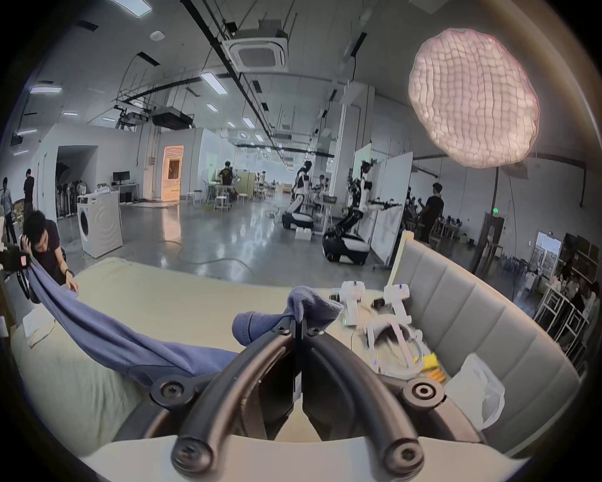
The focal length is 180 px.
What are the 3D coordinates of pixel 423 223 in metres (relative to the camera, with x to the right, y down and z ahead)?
(2.590, -0.377, 3.209)

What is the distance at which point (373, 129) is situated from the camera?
535.0 cm

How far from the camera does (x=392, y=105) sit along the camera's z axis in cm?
478.7

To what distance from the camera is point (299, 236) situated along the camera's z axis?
11.259ft

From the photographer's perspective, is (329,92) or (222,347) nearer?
(222,347)

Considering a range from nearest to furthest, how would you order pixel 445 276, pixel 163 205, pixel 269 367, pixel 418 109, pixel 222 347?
1. pixel 269 367
2. pixel 222 347
3. pixel 445 276
4. pixel 418 109
5. pixel 163 205

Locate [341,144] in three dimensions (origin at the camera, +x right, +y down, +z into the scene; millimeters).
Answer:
(1305, -3109, 5095)

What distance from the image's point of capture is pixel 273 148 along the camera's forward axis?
244.05 inches

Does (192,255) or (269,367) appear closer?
(269,367)

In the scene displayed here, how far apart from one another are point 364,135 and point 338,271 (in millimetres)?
4973

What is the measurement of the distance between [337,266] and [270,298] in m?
1.728

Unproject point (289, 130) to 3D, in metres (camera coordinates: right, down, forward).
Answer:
(-0.493, -4.657, 6.553)

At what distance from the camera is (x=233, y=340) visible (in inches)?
21.28

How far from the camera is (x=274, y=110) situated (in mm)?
5923

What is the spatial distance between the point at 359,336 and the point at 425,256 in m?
0.470

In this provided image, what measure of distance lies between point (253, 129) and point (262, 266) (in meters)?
6.351

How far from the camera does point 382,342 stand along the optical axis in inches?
23.28

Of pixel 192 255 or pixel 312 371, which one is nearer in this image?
pixel 312 371

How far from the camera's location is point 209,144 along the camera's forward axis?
5600 mm

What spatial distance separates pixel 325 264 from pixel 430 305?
184.4 centimetres

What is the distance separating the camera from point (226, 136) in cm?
601.3

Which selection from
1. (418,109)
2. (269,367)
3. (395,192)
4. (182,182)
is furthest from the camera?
(182,182)

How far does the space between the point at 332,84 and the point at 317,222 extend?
4.753m
